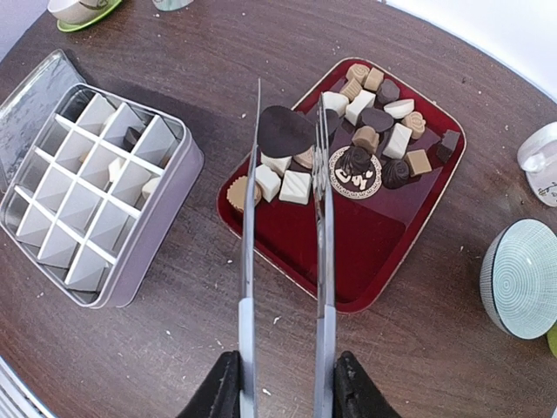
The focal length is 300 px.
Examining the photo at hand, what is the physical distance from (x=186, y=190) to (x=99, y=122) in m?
0.135

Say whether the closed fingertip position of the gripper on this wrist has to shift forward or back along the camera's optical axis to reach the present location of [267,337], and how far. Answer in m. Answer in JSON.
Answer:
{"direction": "forward", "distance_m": 0.151}

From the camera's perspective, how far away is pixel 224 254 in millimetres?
263

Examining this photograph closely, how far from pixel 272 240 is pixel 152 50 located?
1.000 feet

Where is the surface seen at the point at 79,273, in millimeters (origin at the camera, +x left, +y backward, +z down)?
(181, -215, 59)

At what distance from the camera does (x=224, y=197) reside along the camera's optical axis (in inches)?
10.16

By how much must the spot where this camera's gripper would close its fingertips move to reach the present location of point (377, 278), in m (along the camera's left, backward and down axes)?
(-0.083, -0.158, 0.010)

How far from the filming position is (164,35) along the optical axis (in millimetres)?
345

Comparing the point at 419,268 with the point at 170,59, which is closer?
the point at 419,268

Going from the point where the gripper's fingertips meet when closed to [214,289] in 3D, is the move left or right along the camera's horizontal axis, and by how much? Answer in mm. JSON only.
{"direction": "left", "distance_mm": 63}

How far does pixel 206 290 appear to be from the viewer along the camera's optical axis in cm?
25.4

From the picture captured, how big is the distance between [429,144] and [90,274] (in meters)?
0.371

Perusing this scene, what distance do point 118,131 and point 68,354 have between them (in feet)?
0.809

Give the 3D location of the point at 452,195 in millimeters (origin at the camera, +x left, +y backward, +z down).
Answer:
(-179, -277, -11)

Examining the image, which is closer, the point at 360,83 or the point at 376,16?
the point at 360,83

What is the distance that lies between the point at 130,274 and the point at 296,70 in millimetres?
280

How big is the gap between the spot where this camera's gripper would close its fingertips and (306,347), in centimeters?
16.4

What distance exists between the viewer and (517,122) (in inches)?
12.03

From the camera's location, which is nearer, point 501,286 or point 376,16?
point 501,286

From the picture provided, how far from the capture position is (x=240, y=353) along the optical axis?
8.2 centimetres

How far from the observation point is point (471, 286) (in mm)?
251

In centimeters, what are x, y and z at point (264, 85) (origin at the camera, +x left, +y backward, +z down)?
(2.1, -31.4, -13.6)

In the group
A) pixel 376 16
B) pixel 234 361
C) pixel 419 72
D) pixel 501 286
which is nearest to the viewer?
pixel 234 361

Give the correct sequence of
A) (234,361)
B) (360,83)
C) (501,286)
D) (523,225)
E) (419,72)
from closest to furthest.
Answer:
(234,361)
(523,225)
(501,286)
(360,83)
(419,72)

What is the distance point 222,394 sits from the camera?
0.063m

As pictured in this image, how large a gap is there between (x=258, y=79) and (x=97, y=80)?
0.754 ft

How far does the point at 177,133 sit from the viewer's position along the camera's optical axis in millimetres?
279
